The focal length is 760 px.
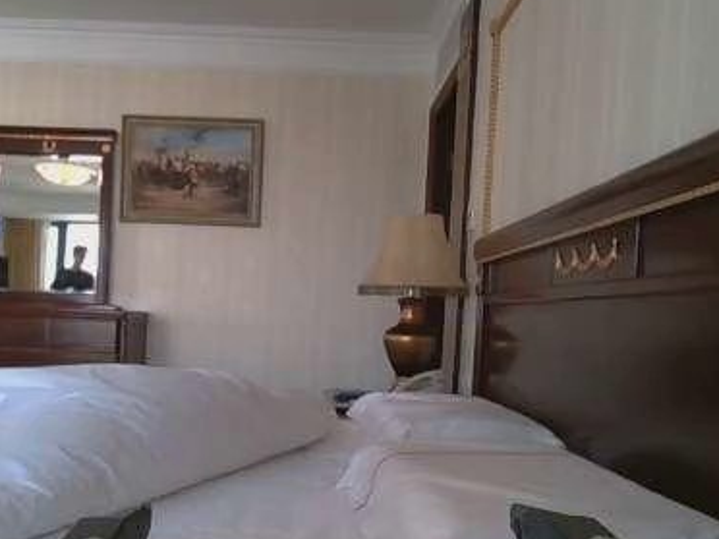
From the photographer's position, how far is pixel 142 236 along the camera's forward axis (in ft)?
13.640

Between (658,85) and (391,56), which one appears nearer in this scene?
(658,85)

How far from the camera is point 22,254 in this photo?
4.079 meters

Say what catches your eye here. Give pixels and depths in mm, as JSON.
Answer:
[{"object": "mattress", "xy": [460, 516], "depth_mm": 845}]

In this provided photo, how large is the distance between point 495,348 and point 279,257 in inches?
82.34

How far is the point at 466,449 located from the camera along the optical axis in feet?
4.267

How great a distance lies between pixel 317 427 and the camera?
5.943 feet

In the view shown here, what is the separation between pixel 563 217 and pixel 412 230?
1.195 metres

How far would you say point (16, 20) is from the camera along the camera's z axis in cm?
413.3

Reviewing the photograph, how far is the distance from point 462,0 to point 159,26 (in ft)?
5.563

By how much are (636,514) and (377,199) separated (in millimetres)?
3458

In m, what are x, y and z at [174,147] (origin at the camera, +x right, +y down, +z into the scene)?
(-1.021, -0.666, 4.187)

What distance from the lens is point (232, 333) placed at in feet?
13.635

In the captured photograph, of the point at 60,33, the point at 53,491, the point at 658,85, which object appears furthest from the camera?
the point at 60,33

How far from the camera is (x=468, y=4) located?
3.259 m

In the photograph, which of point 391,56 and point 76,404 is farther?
point 391,56

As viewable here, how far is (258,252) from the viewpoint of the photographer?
4.193 meters

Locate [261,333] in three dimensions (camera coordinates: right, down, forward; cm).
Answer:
(-54.5, 35.6, 416.5)
